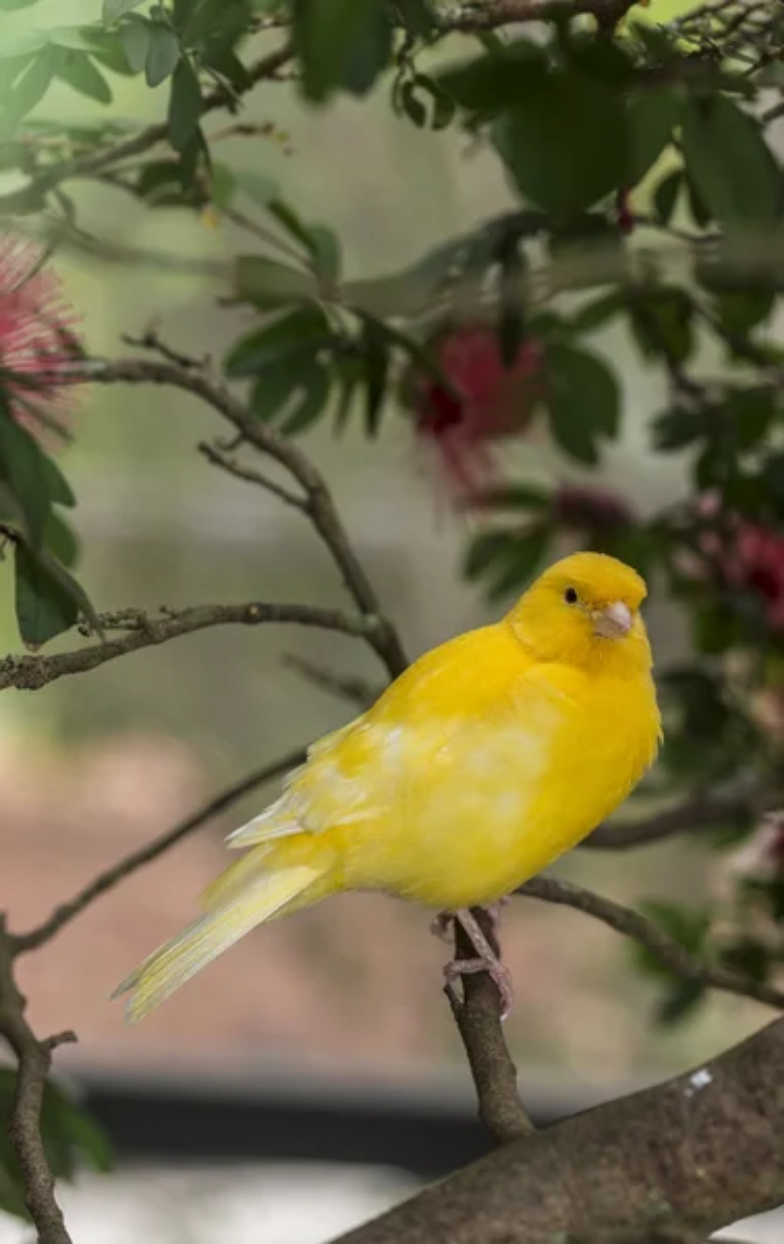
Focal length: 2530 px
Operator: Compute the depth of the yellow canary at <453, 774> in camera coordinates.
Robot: ~46.6 centimeters
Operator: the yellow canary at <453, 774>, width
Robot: ~6.3 centimeters
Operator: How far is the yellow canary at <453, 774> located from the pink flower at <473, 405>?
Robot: ~21.7 centimeters
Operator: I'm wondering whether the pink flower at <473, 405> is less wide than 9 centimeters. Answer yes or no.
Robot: yes
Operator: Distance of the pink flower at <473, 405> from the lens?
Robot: ~66.6 centimeters
